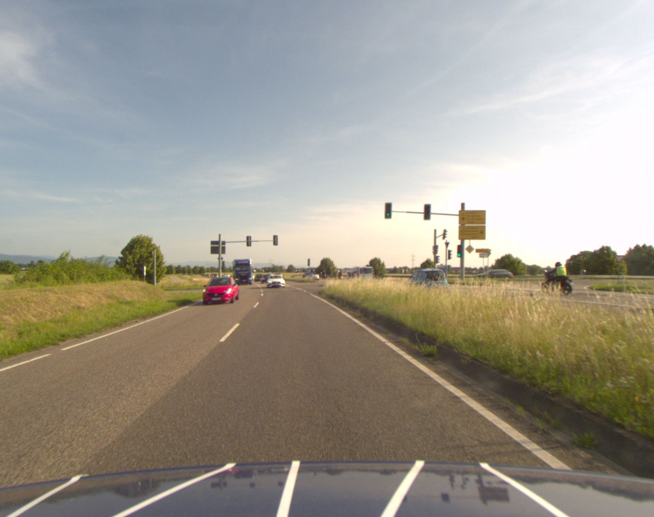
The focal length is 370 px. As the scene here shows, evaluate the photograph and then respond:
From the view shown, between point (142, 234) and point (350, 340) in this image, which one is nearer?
point (350, 340)

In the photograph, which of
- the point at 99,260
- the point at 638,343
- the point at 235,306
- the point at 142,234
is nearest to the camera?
the point at 638,343

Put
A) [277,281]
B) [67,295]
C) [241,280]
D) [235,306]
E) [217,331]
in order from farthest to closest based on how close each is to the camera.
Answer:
[241,280], [277,281], [235,306], [67,295], [217,331]

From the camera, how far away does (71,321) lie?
35.6ft

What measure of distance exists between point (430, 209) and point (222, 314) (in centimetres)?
2416

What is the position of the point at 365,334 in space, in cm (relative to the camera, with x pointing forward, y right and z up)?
(971, 96, -201)

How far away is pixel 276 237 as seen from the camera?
50.6m

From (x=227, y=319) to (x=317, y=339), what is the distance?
576cm

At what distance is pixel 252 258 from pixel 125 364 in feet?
166

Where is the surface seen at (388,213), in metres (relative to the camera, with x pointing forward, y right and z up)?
(33.83, 5.35, 4.03)

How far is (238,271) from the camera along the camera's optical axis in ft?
175

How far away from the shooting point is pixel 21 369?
6.73 meters

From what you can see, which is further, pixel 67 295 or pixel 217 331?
pixel 67 295

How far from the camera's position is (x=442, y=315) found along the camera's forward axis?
28.2 ft

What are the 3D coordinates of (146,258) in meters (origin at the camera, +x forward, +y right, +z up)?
(43.64, -22.48, 0.02)

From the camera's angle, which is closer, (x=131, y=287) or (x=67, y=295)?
(x=67, y=295)

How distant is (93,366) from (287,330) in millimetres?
5219

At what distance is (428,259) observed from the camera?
7778cm

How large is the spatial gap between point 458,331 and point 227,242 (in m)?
44.8

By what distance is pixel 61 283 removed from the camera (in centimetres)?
1655

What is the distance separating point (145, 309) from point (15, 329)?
22.4 feet

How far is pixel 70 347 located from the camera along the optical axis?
8968 mm

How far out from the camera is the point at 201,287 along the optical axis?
42165mm
